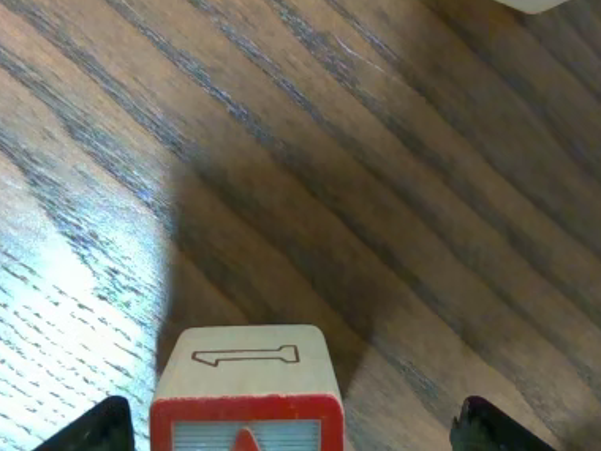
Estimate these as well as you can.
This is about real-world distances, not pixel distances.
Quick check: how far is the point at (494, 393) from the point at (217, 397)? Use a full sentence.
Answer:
A straight line from the point at (494, 393) to the point at (217, 397) would be 6.8 cm long.
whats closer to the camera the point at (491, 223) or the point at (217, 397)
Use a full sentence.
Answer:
Comparing the point at (491, 223) and the point at (217, 397), the smaller distance from the camera belongs to the point at (217, 397).
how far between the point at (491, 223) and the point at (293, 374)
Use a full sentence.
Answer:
The segment joining the point at (491, 223) and the point at (293, 374) has a length of 5.3 cm.
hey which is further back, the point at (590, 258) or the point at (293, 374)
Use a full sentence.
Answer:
Measured from the camera, the farther of the point at (590, 258) and the point at (293, 374) is the point at (590, 258).
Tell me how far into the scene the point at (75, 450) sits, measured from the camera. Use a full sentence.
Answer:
The range from the camera to the point at (75, 450) is 7.2 cm.
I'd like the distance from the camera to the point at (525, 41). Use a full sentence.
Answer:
The distance from the camera to the point at (525, 41) is 10.1 cm.
